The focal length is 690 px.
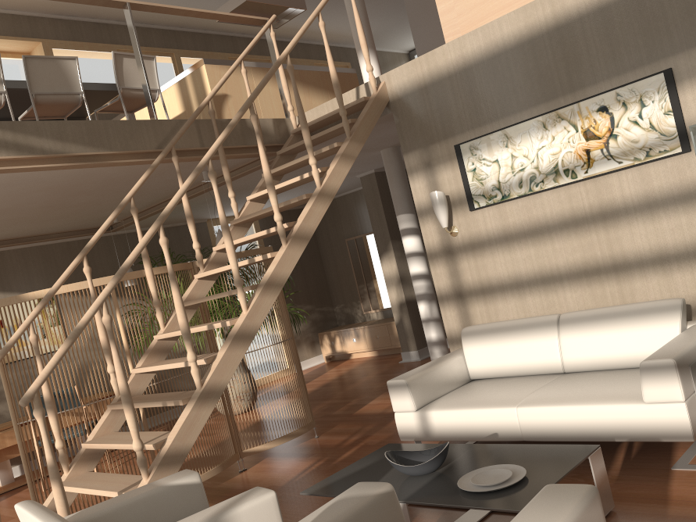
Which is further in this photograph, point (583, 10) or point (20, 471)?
point (20, 471)

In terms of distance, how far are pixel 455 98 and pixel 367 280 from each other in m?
5.56

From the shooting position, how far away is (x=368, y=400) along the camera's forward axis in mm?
6790

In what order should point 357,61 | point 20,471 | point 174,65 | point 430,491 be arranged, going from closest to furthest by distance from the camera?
1. point 430,491
2. point 20,471
3. point 174,65
4. point 357,61

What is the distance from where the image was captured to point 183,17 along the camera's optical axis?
30.8 ft

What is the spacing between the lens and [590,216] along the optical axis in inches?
174

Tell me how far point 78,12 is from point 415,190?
18.2 ft

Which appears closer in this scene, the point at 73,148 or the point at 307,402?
the point at 73,148

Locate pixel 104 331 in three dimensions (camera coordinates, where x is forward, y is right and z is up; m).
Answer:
(4.38, -1.54, -0.45)

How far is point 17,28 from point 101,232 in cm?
491

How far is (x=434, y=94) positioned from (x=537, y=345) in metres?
1.98

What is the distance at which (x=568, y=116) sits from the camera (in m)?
4.39

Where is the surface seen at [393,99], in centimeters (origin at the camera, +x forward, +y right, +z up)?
(532, 35, 123)

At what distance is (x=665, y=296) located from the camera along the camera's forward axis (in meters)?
4.17

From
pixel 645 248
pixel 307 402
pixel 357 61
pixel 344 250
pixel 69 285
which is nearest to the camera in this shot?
pixel 645 248

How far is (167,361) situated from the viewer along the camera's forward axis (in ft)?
14.4

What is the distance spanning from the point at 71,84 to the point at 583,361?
444 centimetres

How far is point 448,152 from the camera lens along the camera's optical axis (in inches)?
199

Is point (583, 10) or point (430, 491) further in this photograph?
point (583, 10)

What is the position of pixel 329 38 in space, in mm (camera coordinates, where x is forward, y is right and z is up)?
(11636, -312, 3716)

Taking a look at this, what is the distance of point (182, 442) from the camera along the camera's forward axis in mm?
3586

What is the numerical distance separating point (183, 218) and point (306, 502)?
5.30m

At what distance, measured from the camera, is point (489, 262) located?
4967mm
